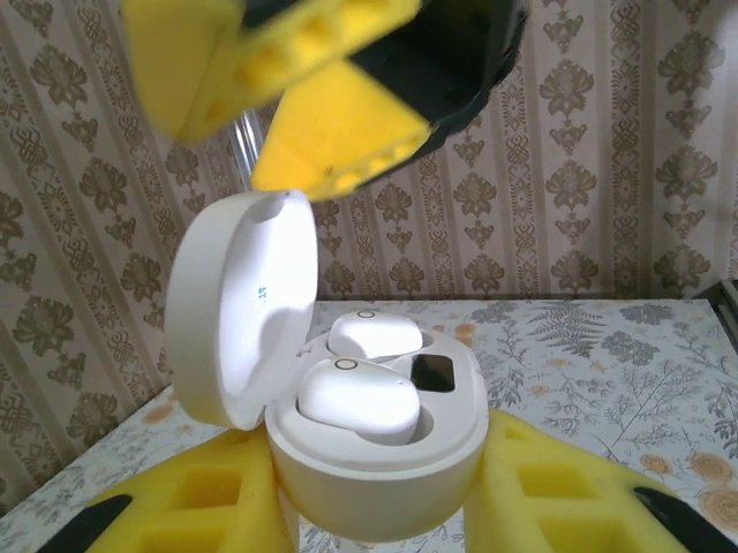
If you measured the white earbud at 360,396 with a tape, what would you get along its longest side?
The estimated length of the white earbud at 360,396 is 2.0 cm.
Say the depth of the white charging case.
The white charging case has a depth from the camera of 8.5 cm.
